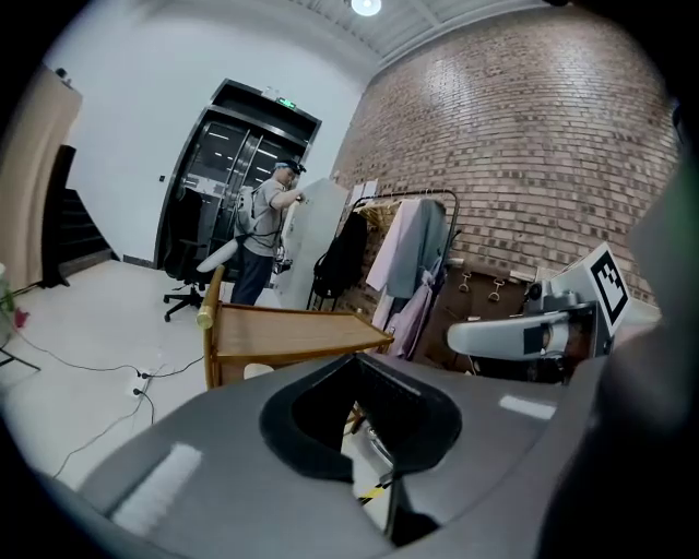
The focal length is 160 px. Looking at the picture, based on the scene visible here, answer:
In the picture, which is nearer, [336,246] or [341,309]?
[336,246]

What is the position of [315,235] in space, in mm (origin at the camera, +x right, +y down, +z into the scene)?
(-450, -517, 2020)

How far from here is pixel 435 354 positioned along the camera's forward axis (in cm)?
53.1

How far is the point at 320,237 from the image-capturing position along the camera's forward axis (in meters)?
2.066

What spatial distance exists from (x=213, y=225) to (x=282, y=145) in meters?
1.780

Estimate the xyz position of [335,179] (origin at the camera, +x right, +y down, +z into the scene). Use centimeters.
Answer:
(-20.4, -131.8, 205.7)

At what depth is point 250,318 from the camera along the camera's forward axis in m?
0.505

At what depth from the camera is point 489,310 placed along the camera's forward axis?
0.416 metres

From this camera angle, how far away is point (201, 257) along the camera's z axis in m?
2.060

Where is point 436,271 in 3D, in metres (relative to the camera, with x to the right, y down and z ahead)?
(0.461, -0.027, 0.833)

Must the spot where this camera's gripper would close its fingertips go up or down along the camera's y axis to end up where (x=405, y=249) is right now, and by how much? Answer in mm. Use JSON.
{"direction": "up", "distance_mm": 178}

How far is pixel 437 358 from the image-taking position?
0.521 meters

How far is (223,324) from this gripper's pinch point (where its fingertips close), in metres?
0.493

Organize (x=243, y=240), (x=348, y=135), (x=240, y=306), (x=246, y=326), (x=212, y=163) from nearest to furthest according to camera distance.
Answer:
(x=246, y=326)
(x=240, y=306)
(x=243, y=240)
(x=212, y=163)
(x=348, y=135)

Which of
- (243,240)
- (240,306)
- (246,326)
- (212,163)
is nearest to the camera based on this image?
(246,326)

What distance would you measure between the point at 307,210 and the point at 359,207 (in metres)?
1.139

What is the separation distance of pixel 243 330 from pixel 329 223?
6.132 feet

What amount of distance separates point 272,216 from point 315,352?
120.1cm

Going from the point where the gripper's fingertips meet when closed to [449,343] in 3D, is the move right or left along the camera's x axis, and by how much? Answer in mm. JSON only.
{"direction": "right", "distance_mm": 72}

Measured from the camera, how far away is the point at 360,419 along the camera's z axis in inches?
28.96

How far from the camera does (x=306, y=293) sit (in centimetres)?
216.3

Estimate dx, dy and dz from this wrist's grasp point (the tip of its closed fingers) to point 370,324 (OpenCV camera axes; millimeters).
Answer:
(90, 185, 677)

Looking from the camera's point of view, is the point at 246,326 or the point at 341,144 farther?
the point at 341,144

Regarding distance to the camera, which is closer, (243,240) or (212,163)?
(243,240)

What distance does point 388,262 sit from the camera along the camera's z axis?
2.581 ft

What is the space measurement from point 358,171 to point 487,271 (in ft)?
7.138

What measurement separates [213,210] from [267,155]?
1.261 metres
